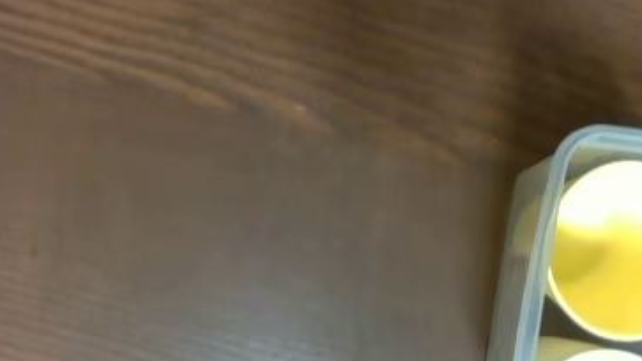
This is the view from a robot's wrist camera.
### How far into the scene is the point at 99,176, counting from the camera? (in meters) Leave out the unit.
0.340

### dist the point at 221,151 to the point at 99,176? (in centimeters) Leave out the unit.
7.1

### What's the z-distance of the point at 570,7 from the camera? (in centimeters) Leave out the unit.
33.5

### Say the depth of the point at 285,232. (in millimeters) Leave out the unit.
334

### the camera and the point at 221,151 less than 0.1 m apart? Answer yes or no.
No.

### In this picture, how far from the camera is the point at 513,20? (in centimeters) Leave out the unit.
33.6

